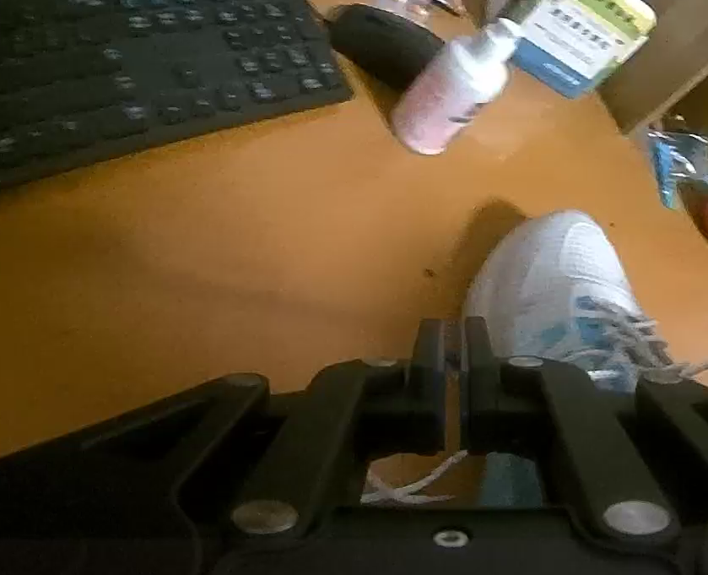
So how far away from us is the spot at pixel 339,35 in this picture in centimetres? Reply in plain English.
About 43.3 cm from the camera.
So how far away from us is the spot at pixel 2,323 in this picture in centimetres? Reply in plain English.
About 25.2 cm from the camera.
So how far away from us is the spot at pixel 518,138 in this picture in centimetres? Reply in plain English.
About 49.9 cm from the camera.
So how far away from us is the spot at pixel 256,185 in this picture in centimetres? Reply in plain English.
About 35.3 cm from the camera.
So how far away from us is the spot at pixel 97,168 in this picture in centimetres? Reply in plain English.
About 30.8 cm from the camera.
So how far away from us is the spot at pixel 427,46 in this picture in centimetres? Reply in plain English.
About 44.2 cm from the camera.
